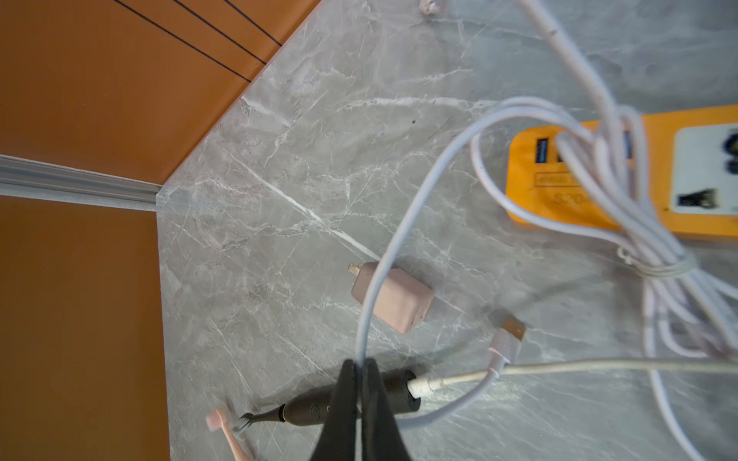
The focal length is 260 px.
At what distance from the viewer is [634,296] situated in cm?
13.4

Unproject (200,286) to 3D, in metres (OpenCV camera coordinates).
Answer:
(-0.239, 0.083, 0.385)

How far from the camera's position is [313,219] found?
0.266 meters

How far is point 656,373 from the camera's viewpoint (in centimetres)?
12.8

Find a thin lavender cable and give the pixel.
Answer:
(405, 227)

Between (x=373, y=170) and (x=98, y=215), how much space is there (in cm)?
54.1

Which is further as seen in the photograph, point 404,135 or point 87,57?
point 87,57

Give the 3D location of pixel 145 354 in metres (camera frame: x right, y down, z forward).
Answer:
(-0.373, 0.207, 0.446)

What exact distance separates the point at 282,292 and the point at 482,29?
0.931 feet

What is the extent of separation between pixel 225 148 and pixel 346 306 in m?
0.288

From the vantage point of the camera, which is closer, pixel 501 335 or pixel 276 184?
pixel 501 335

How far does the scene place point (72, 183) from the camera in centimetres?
43.8

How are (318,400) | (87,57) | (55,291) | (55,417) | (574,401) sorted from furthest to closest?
(55,291) > (55,417) > (87,57) > (318,400) > (574,401)

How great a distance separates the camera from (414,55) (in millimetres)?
216

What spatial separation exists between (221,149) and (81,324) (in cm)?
34.2

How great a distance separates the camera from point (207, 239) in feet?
1.253

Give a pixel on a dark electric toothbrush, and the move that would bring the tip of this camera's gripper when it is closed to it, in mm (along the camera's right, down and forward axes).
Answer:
(311, 411), offset (-41, 94, 119)

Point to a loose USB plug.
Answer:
(513, 327)

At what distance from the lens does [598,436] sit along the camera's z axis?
137 millimetres

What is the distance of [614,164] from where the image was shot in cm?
10.0
